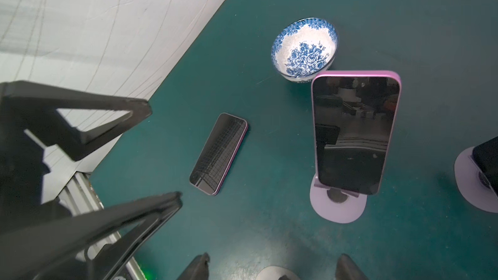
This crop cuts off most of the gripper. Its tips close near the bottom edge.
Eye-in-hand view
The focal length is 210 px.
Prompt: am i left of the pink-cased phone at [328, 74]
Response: Yes

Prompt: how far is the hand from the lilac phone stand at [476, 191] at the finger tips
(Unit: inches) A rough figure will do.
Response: 13

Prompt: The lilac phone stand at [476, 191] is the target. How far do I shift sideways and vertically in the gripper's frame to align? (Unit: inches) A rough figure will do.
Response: 11 right / 3 down

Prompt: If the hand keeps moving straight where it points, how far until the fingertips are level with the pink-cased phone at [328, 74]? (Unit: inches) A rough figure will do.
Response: 5

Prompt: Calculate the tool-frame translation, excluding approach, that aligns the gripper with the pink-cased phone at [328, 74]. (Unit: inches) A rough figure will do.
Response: 2 right / 2 up

